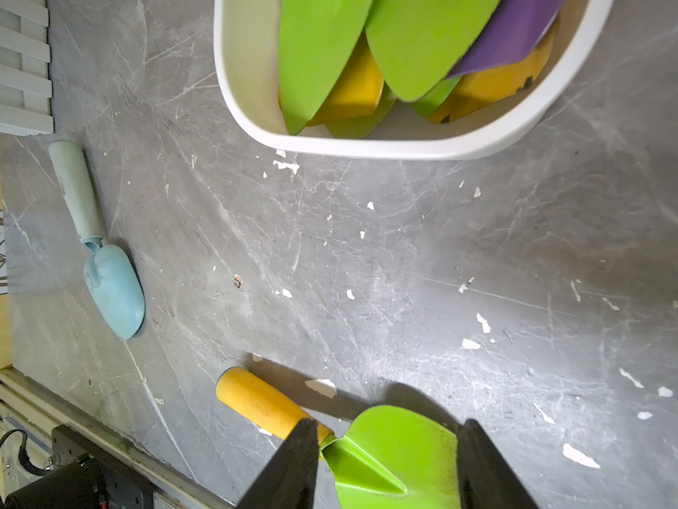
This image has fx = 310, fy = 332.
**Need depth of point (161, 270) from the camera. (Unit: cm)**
31.9cm, roughly.

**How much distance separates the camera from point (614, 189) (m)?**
0.127m, roughly.

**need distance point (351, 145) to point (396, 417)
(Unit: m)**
The distance is about 0.142m.

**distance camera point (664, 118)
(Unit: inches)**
Approximately 4.6in.

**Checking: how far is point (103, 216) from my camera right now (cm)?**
About 36.9cm.

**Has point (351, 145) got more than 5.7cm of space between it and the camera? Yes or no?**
yes

